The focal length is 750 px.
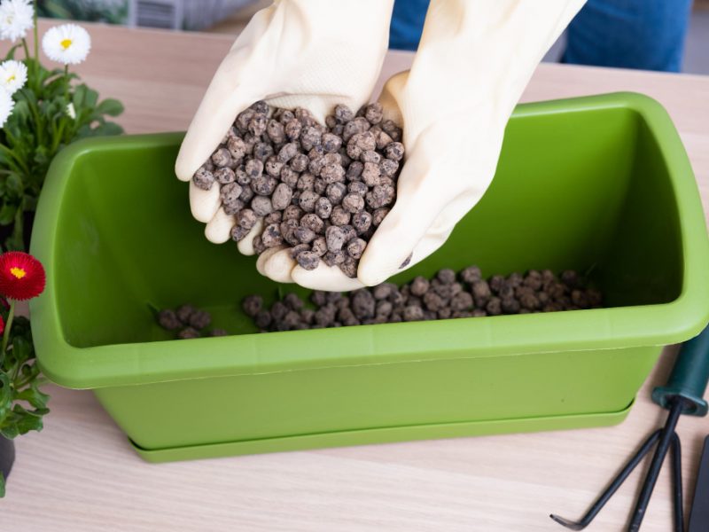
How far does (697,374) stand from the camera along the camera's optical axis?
629 mm

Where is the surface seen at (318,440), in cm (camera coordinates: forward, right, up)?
(62, -3, -14)

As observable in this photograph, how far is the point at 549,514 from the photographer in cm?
59

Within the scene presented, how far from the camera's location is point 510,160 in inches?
28.2

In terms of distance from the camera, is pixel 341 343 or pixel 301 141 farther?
pixel 301 141

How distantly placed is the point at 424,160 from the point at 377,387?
18 cm

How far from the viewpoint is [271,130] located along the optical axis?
619 millimetres

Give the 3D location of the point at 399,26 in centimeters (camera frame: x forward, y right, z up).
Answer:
(108, 6, 34)

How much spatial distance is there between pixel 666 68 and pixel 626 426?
66 cm

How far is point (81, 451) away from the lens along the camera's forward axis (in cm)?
64

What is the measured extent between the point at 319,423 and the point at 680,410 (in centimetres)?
30

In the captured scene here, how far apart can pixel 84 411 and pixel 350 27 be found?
1.32 ft

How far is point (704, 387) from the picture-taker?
0.63 meters

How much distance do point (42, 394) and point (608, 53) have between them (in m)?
0.91

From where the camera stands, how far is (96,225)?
68cm

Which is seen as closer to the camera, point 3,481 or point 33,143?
point 3,481

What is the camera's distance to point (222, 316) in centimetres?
80

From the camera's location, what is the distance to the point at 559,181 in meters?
0.74

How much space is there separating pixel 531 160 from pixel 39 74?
0.46 metres

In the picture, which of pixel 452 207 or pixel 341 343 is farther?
pixel 452 207

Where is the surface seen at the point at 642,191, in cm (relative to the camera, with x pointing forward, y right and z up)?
(69, 26, 7)

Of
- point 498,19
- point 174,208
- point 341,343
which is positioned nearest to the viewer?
point 341,343

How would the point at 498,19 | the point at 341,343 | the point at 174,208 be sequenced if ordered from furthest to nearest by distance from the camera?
the point at 174,208
the point at 498,19
the point at 341,343
